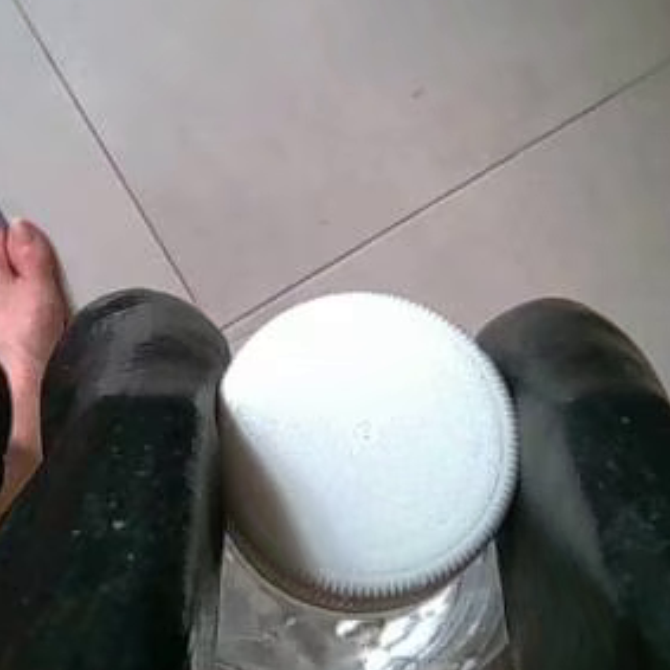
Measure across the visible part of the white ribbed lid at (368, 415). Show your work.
True span: about 2.7 cm
Endpoints: (368, 294), (368, 609)
Span in the image = 609 - 294 = 315 px
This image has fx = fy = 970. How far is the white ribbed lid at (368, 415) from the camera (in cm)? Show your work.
Depth = focal length * true span / span in the image = 970 * 2.7 / 315 = 8.3 cm
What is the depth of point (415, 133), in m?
0.65
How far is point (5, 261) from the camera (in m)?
0.67
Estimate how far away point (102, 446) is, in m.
0.07
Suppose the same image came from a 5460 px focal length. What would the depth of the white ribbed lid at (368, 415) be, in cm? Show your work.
Depth = focal length * true span / span in the image = 5460 * 2.7 / 315 = 46.8 cm
